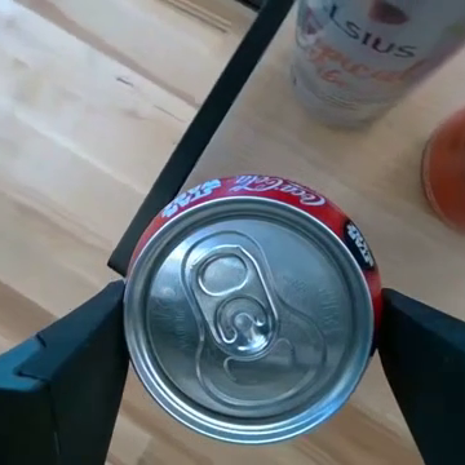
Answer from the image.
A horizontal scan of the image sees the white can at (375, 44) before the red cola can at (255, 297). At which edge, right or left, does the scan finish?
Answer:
left
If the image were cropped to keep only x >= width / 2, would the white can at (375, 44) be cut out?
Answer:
no
